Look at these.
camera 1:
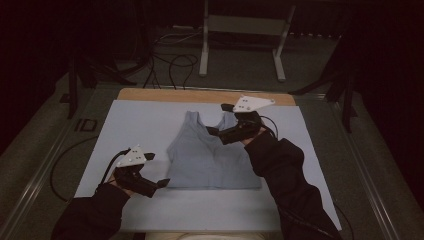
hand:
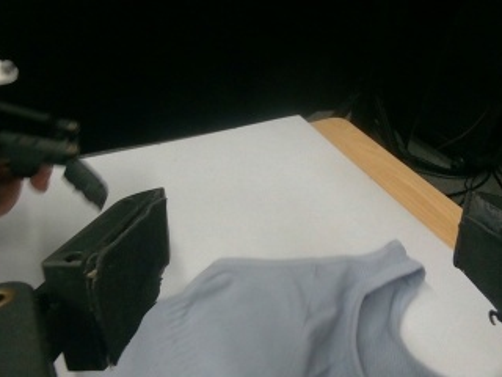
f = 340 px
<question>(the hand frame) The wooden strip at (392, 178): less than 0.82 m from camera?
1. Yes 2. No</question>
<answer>1</answer>
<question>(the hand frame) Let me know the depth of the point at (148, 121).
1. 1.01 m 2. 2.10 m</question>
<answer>1</answer>
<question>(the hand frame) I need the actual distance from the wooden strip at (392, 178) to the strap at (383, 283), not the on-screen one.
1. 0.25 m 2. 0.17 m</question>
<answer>1</answer>
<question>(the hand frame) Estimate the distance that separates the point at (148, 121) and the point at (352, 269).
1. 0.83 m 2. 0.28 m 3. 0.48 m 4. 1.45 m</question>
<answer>1</answer>
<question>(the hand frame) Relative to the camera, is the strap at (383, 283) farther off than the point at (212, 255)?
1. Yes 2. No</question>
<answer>2</answer>
